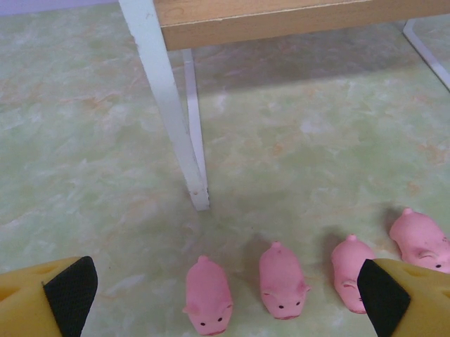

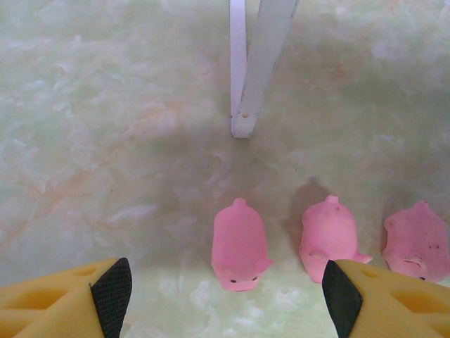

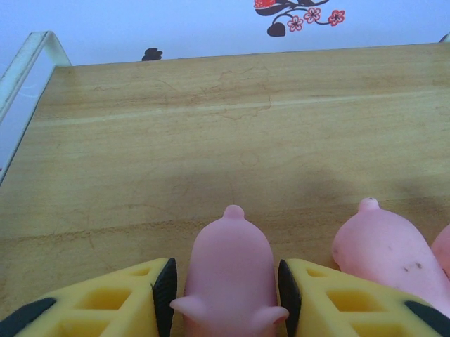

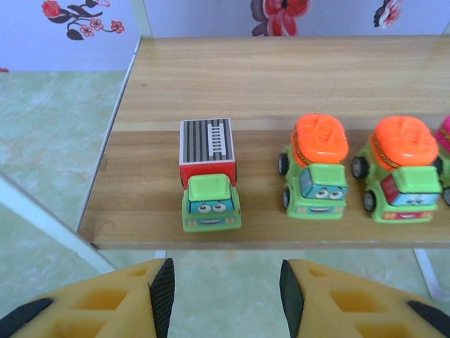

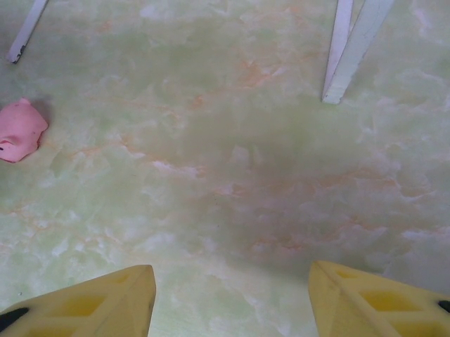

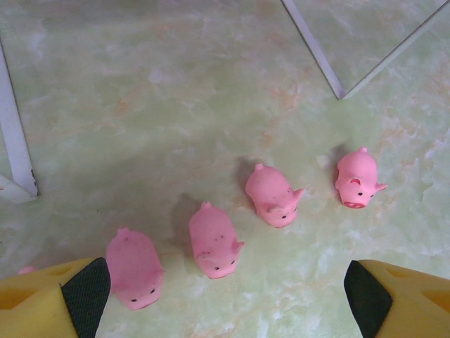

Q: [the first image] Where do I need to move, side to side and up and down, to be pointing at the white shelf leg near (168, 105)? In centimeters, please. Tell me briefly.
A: 3.0 cm to the left and 3.3 cm up.
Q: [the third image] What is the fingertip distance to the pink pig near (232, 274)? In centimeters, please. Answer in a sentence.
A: The fingertips are 2.4 cm from the pink pig near (232, 274).
